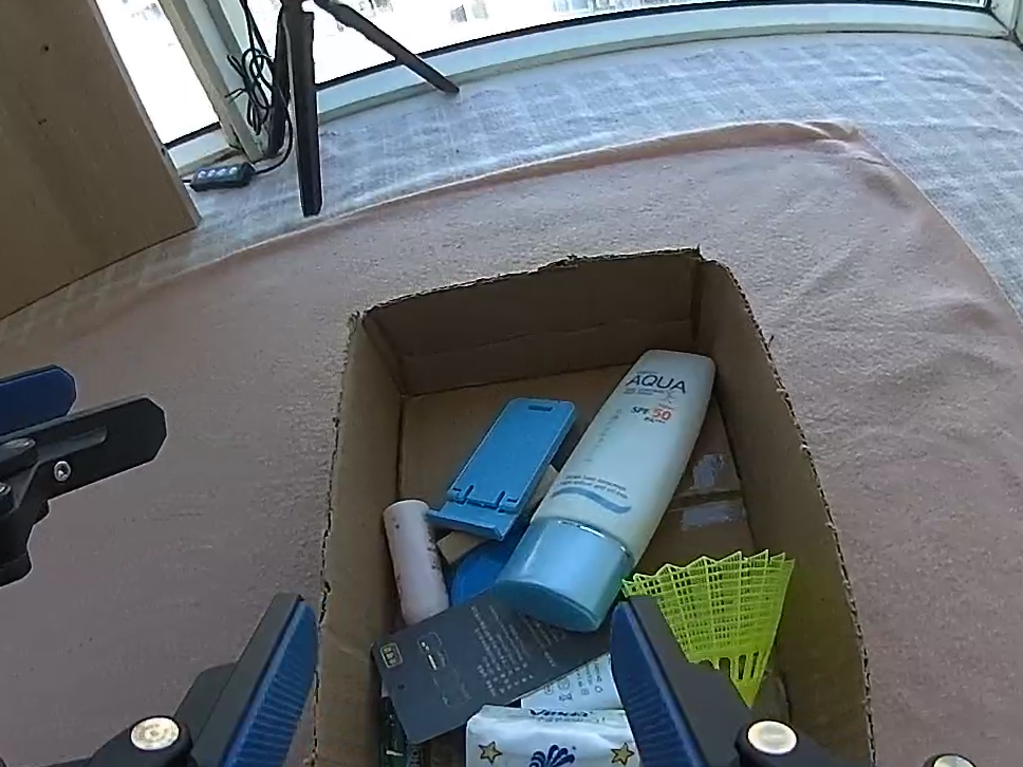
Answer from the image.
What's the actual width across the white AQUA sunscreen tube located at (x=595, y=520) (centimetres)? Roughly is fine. approx. 4 centimetres
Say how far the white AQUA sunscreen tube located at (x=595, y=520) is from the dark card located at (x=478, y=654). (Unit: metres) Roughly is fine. approx. 0.06 metres
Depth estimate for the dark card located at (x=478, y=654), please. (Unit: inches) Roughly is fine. approx. 9 inches
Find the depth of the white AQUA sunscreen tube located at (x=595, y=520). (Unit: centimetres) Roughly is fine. approx. 22 centimetres
